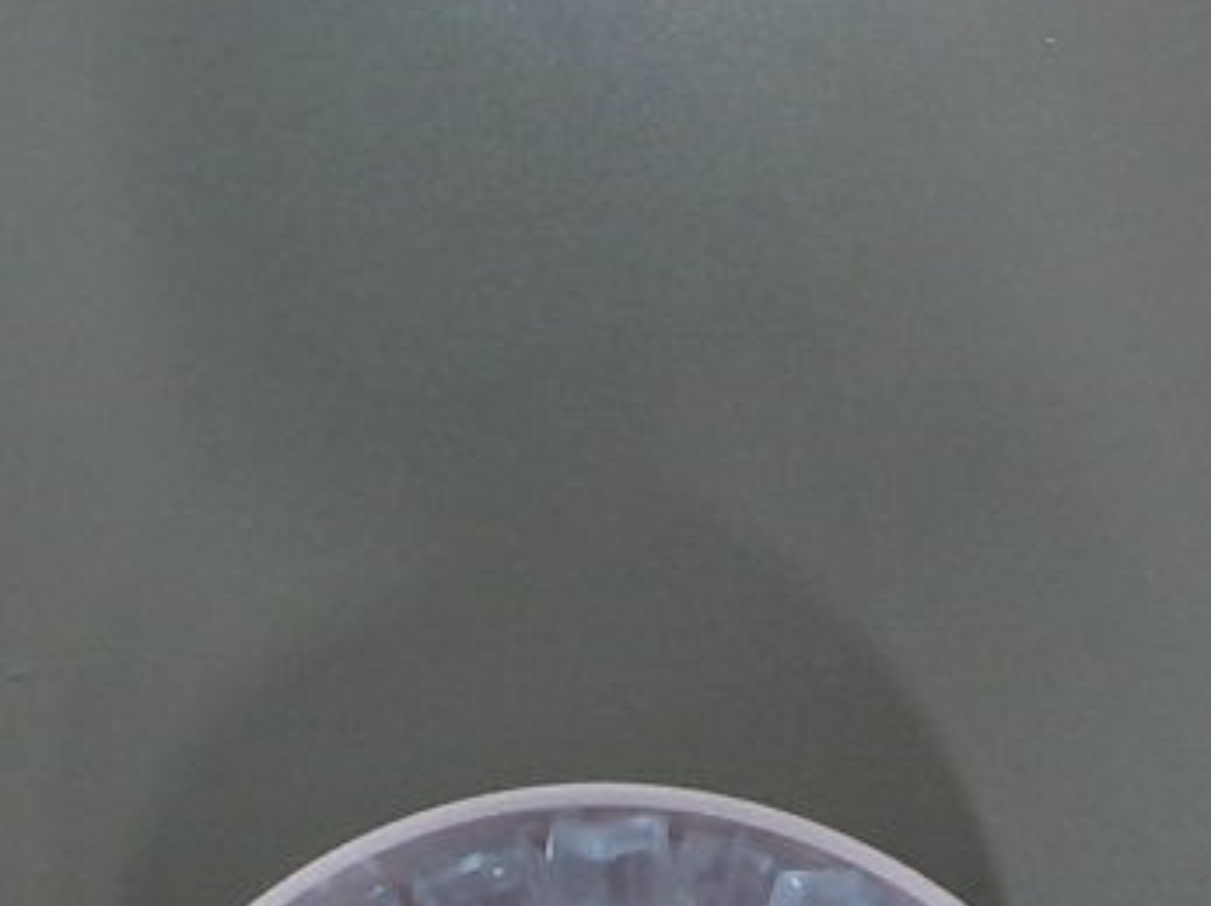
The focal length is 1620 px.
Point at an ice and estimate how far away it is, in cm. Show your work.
Pixel: (610, 869)
Edges: (544, 899), (670, 899)
Size in the image = 670 - 544 = 126 px
Real size: about 2.3 cm
Depth = focal length * real size / size in the image = 1620 * 2.3 / 126 = 29.6 cm
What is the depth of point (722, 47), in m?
0.382
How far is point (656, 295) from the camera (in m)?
0.377
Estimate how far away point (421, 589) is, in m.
0.374
